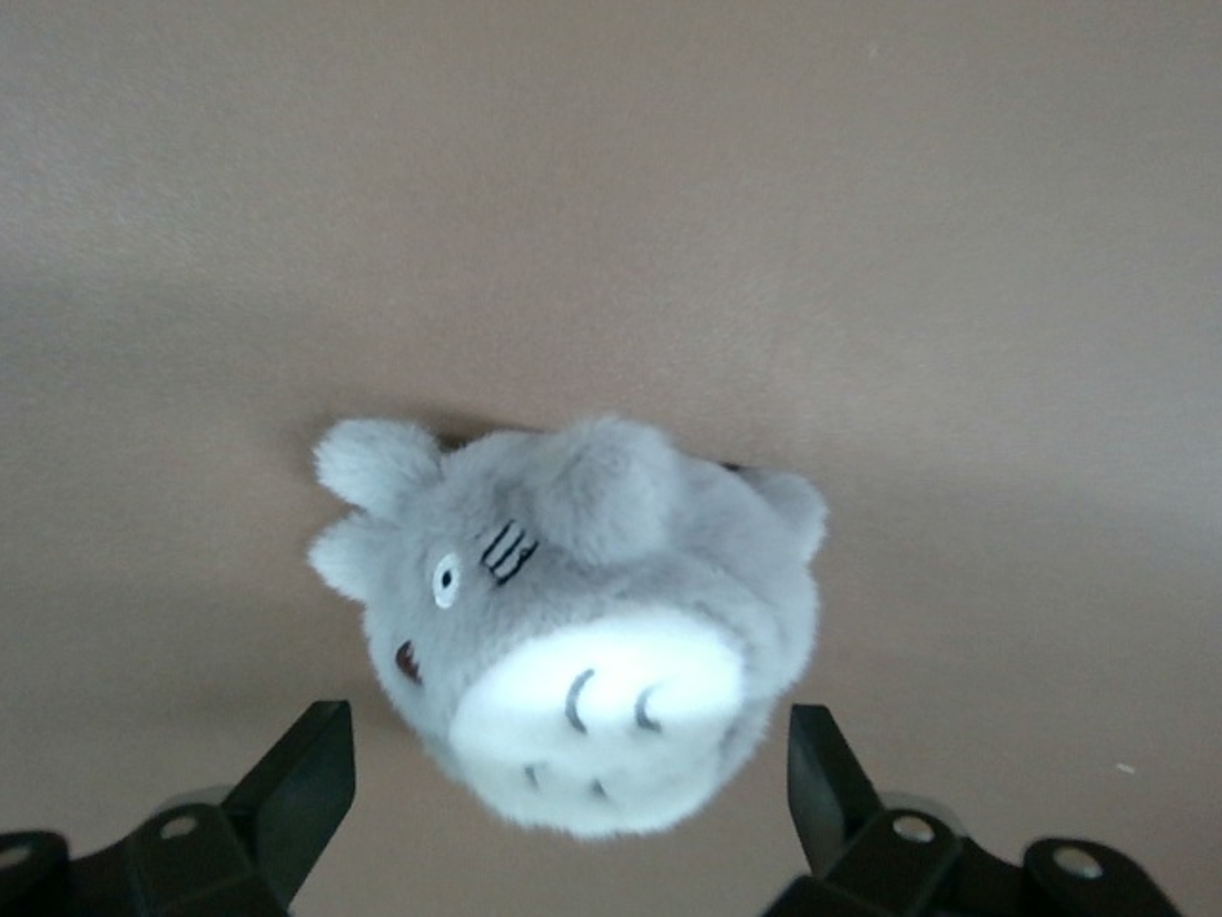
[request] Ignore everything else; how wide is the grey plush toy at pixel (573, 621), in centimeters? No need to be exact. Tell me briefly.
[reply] To fit around the grey plush toy at pixel (573, 621), the fingers should spread 10 cm.
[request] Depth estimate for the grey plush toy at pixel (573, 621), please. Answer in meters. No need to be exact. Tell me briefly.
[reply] Measured from the camera, the grey plush toy at pixel (573, 621) is 0.12 m away.
